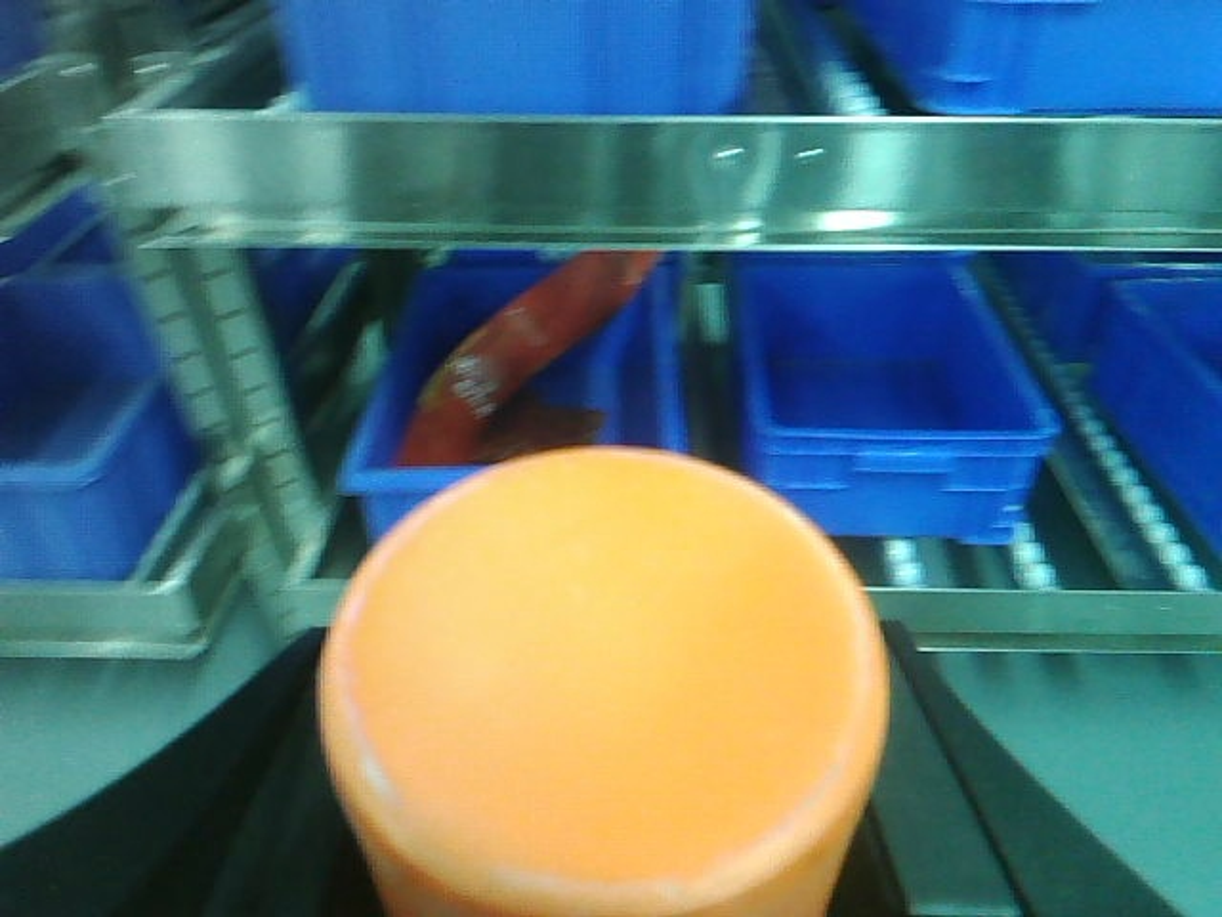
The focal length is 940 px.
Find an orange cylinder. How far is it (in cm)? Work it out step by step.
Pixel: (600, 669)
Opposite edges: (317, 682), (888, 682)
Apparent size = 888 - 317 = 571 px
Physical size ≈ 4.9 cm
Distance from the camera = focal length * physical size / apparent size = 940 * 4.9 / 571 = 8.1 cm
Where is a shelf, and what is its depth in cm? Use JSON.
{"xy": [573, 174], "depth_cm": 67.2}
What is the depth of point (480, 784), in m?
0.072
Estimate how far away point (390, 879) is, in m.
0.074
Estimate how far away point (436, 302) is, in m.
1.232
